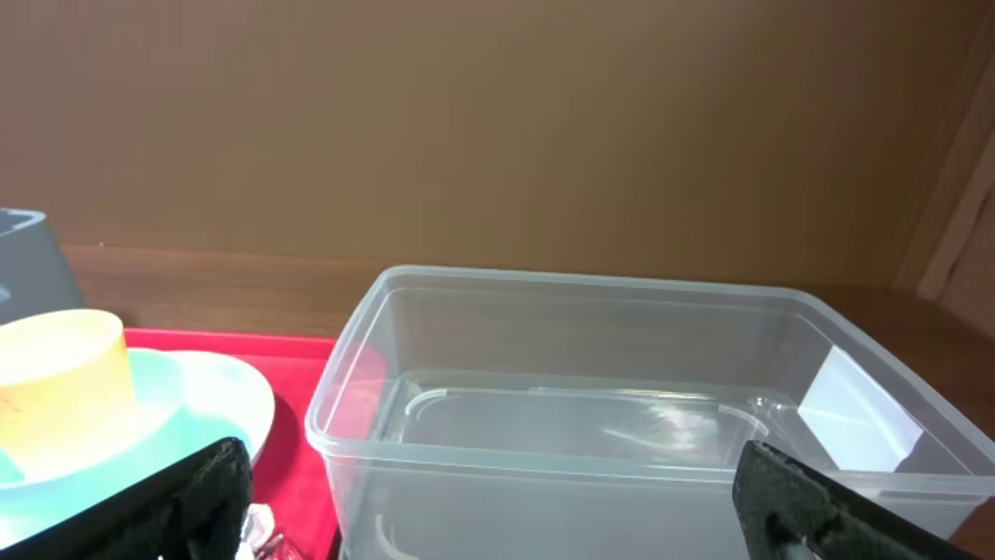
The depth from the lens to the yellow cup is 26.3 cm.
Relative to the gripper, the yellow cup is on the left.
